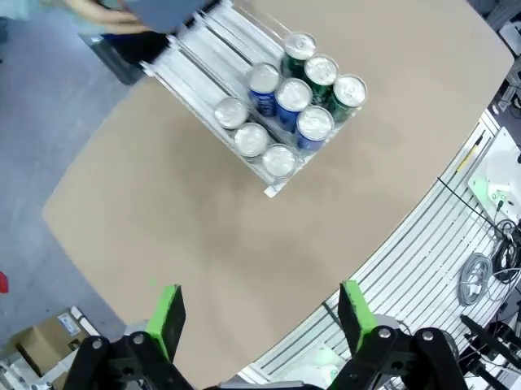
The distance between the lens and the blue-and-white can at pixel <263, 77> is 0.41 m.
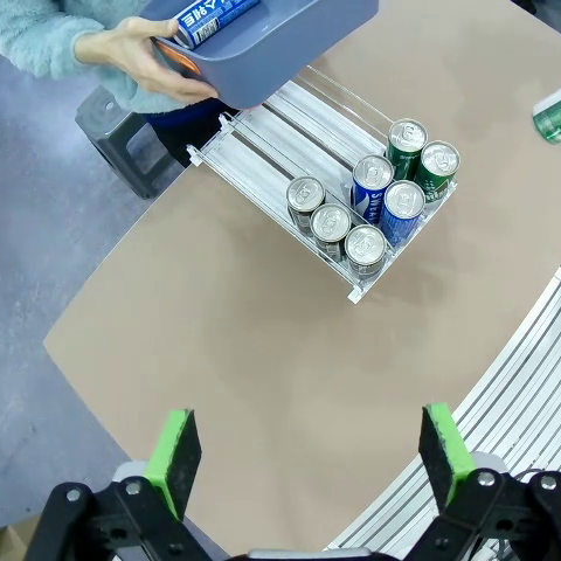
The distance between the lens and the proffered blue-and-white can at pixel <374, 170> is 0.52 m.
